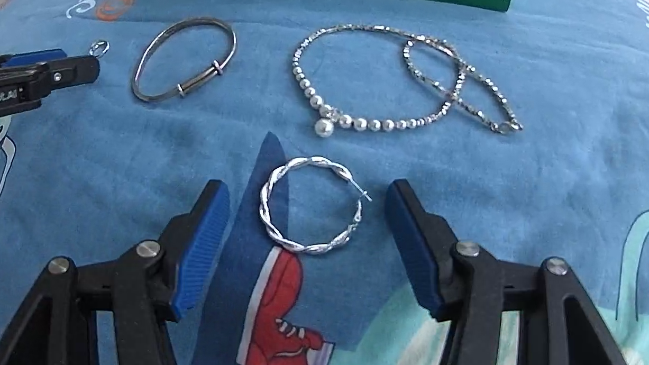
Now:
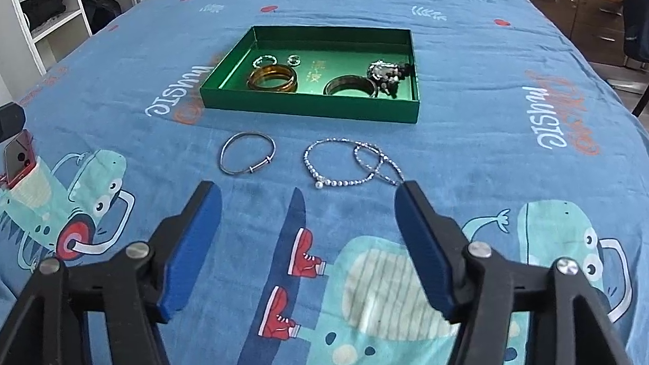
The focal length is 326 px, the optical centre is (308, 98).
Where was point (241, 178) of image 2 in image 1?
[162, 108]
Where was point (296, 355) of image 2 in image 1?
out of view
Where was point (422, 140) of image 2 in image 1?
[529, 41]
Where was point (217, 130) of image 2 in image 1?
[148, 23]
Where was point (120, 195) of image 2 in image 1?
[3, 144]
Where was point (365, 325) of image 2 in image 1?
out of view
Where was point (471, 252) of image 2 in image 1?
on the gripper
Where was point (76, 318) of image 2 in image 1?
on the gripper
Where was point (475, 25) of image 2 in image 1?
out of view
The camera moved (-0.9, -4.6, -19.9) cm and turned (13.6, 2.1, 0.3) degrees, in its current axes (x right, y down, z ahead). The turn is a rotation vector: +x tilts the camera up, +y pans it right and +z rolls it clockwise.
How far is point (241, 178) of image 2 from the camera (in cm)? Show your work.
Same point in image 1: (162, 108)
Lens distortion: too large to triangulate
Depth by eye ≈ 35.2 cm
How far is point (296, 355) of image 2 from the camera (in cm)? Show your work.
Same point in image 1: out of view, so can't triangulate
Depth by eye ≈ 19.7 cm
